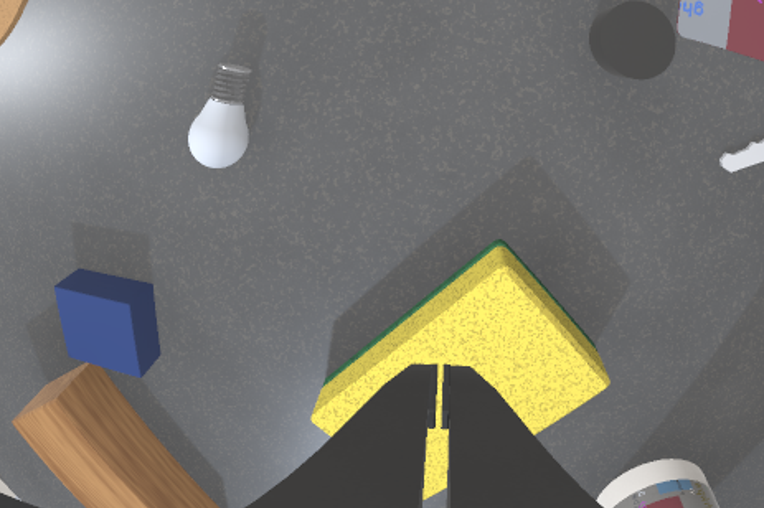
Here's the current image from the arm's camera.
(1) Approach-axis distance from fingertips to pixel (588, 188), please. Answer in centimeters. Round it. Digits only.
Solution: 9
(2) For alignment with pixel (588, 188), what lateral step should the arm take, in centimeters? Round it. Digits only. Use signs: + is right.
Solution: 5
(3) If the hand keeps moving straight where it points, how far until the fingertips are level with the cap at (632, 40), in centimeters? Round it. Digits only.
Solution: 7
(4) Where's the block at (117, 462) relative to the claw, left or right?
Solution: left
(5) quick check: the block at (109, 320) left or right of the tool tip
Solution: left
